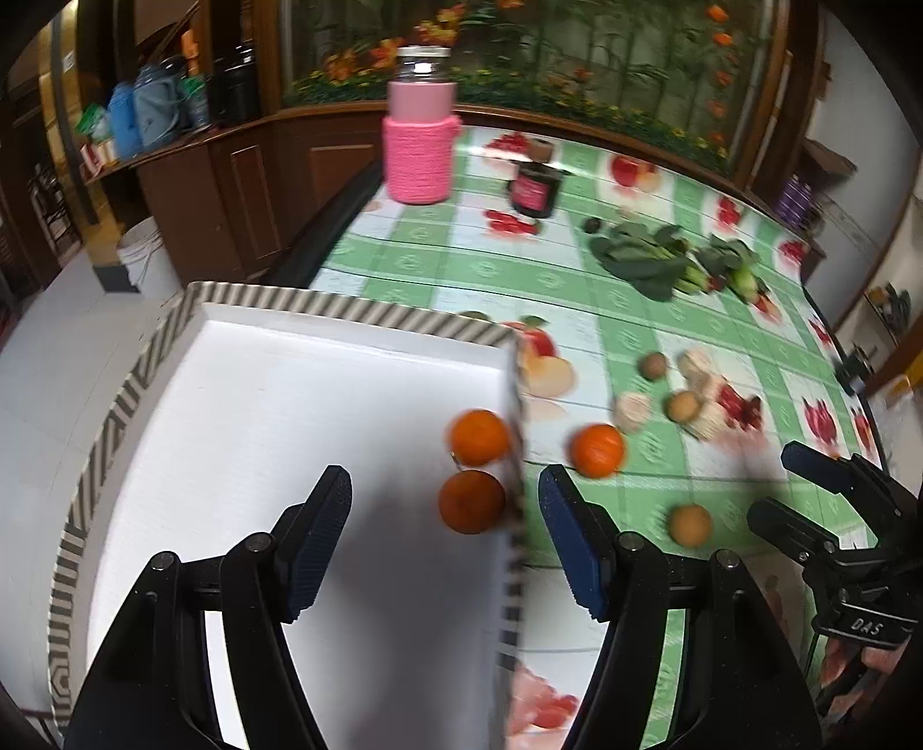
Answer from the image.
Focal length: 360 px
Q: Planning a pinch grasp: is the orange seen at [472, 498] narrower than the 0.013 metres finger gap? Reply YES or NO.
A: NO.
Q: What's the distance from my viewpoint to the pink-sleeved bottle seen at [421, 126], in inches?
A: ~11.4 inches.
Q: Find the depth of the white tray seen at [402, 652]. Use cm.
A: ~12.4 centimetres.
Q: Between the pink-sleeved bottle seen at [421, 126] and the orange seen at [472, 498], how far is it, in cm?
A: ~33.7 centimetres.
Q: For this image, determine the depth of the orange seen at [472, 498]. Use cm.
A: ~15.2 centimetres.
